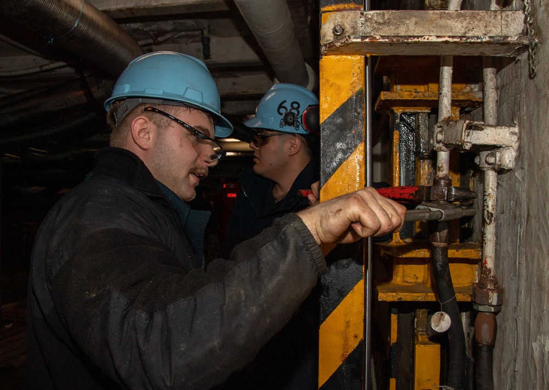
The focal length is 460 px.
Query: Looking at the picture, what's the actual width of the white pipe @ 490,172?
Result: To grasp the white pipe @ 490,172, the gripper must open about 2.5 centimeters.
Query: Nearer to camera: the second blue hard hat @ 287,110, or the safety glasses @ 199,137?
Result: Checking the second blue hard hat @ 287,110 against the safety glasses @ 199,137, the one with less depth is the safety glasses.
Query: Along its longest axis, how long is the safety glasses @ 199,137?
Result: The estimate for the length of the safety glasses @ 199,137 is 19.3 centimeters.
